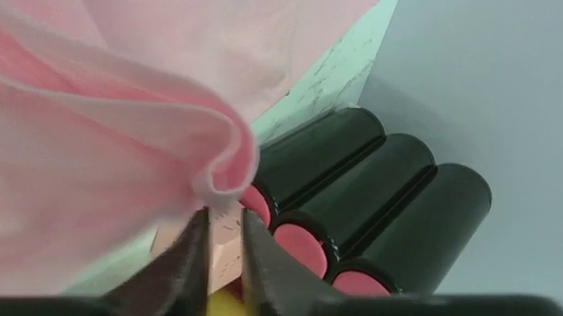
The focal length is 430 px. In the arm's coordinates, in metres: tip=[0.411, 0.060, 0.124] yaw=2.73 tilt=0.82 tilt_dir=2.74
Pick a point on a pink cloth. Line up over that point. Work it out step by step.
Pink cloth: pixel (85, 51)
Where the gripper would land: (90, 114)
Error right in the image ≈ 0.010 m
Error up in the image ≈ 0.024 m
Image right, in the arm's axes = (cos(yaw), sin(yaw)) = (cos(2.73), sin(2.73)) = (-0.916, 0.400)
Image up, in the arm's axes = (-sin(yaw), cos(yaw)) = (-0.400, -0.916)
Move = error right · image right + error up · image up = 0.010 · (-0.916, 0.400) + 0.024 · (-0.400, -0.916) = (-0.019, -0.018) m
Target = tip + move = (0.411, 0.060) + (-0.019, -0.018) = (0.392, 0.042) m
Distance to move = √((-0.019)² + (-0.018)²) = 0.026 m
Lined up to begin with (within 0.02 m)? 0.026 ≥ 0.02, so no
